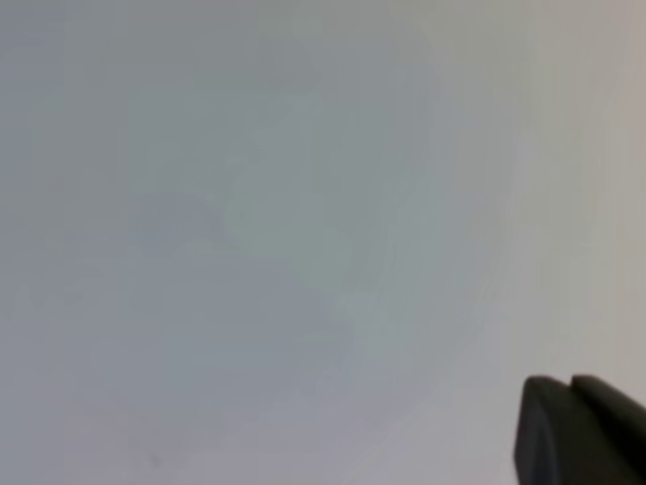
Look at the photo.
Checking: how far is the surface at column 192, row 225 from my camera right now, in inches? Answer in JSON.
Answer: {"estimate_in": 17.6}
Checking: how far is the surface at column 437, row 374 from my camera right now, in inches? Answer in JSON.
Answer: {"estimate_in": 19.1}
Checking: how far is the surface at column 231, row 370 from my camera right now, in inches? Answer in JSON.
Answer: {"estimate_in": 18.6}
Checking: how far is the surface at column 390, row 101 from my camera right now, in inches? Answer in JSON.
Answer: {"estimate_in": 17.5}
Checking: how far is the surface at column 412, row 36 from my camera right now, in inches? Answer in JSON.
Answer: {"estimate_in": 17.3}
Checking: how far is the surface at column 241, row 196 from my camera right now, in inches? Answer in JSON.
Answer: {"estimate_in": 17.6}
